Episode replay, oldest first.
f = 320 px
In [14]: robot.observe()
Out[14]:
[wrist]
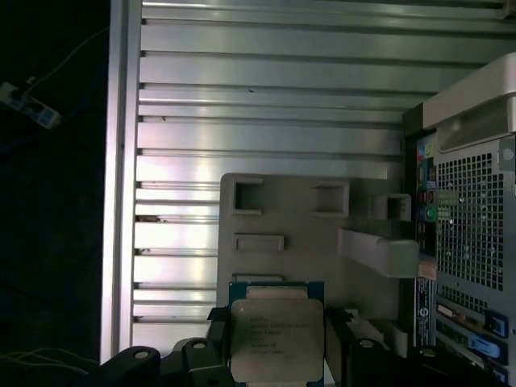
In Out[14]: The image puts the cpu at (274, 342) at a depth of 14.0 cm.
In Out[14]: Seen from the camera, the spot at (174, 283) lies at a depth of 37.8 cm.
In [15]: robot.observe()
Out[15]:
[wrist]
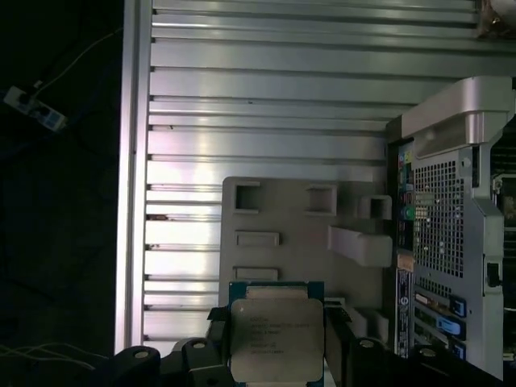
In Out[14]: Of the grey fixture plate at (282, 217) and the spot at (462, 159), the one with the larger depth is the grey fixture plate at (282, 217).
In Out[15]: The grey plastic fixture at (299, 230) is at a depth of 42.0 cm.
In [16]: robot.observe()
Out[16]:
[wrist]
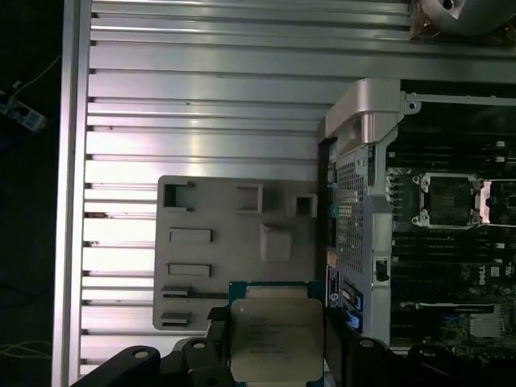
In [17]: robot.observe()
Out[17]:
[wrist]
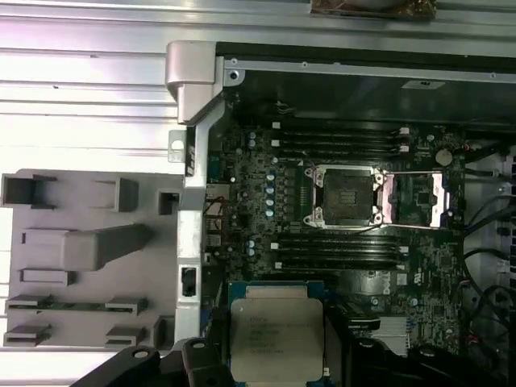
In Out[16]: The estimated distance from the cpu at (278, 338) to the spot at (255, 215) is 29.6 cm.
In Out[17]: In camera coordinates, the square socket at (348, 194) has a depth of 37.3 cm.
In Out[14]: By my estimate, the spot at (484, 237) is 26.7 cm from the camera.
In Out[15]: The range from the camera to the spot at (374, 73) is 43.6 cm.
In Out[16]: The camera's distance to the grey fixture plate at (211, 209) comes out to 43.2 cm.
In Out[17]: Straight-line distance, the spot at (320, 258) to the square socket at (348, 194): 8.3 cm.
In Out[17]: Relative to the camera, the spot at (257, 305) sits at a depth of 14.2 cm.
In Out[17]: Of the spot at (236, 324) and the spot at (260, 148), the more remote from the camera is the spot at (260, 148).
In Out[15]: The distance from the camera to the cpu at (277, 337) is 13.9 cm.
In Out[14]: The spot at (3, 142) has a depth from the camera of 116.2 cm.
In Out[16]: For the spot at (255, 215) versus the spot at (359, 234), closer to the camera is the spot at (359, 234).
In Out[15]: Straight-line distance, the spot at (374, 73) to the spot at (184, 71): 26.0 cm.
